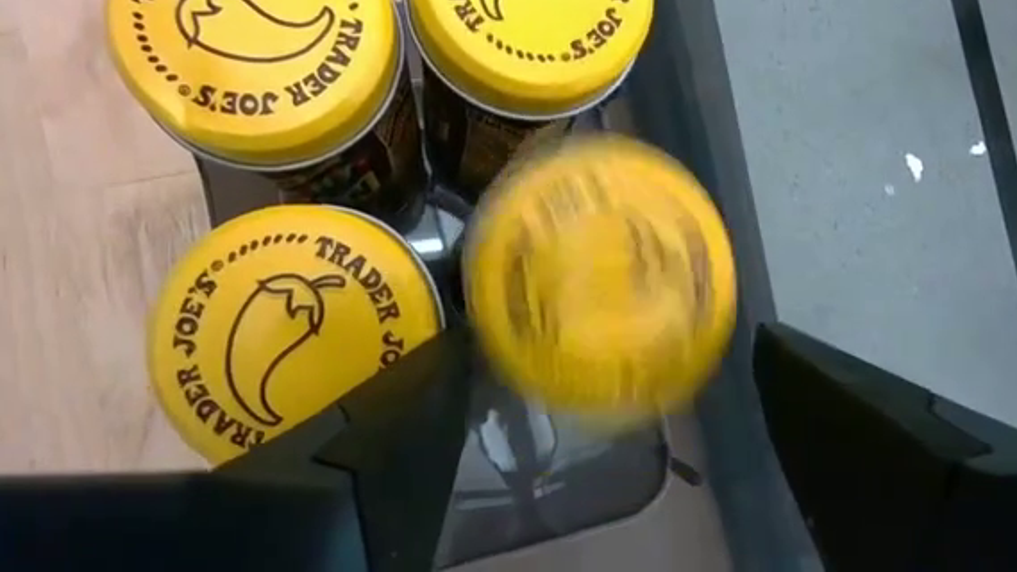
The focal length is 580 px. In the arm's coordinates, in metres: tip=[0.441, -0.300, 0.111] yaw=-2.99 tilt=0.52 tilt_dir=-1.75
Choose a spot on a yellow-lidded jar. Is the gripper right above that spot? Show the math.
Yellow-lidded jar: pixel (599, 279)
Where the gripper would land: (610, 351)
Error right in the image ≈ -0.004 m
Error up in the image ≈ 0.013 m
Image right, in the arm's axes = (cos(yaw), sin(yaw)) = (cos(-2.99), sin(-2.99)) = (-0.989, -0.151)
Image up, in the arm's axes = (-sin(yaw), cos(yaw)) = (0.151, -0.989)
Move = error right * image right + error up * image up = -0.004 * (-0.989, -0.151) + 0.013 * (0.151, -0.989) = (0.006, -0.012) m
Target = tip + move = (0.441, -0.300) + (0.006, -0.012) = (0.447, -0.312) m
Distance to move = sqrt(0.006^2 + (-0.012)^2) = 0.013 m
Lined up (within 0.02 m)? 0.013 < 0.02, so yes
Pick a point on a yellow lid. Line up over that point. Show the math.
Yellow lid: pixel (297, 304)
Where the gripper would land: (610, 351)
Error right in the image ≈ -0.054 m
Error up in the image ≈ 0.008 m
Image right, in the arm's axes = (cos(yaw), sin(yaw)) = (cos(-2.99), sin(-2.99)) = (-0.989, -0.151)
Image up, in the arm's axes = (-sin(yaw), cos(yaw)) = (0.151, -0.989)
Move = error right * image right + error up * image up = -0.054 * (-0.989, -0.151) + 0.008 * (0.151, -0.989) = (0.055, 0.000) m
Target = tip + move = (0.441, -0.300) + (0.055, 0.000) = (0.496, -0.300) m
Distance to move = sqrt(0.055^2 + 0.000^2) = 0.055 m
Lined up to begin with (within 0.02 m)? 0.055 >= 0.02, so no
